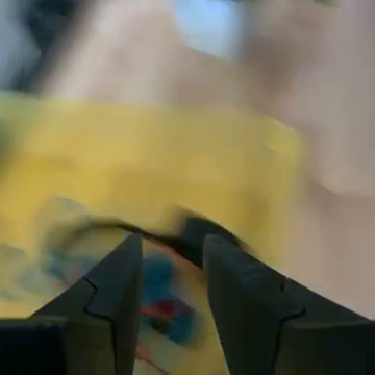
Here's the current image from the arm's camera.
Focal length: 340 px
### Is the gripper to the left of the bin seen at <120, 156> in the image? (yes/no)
no

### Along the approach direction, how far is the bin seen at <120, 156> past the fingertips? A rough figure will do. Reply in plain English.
Ignoring sideways offset, the bin seen at <120, 156> is ahead of the fingertips along the tool axis by 16cm.

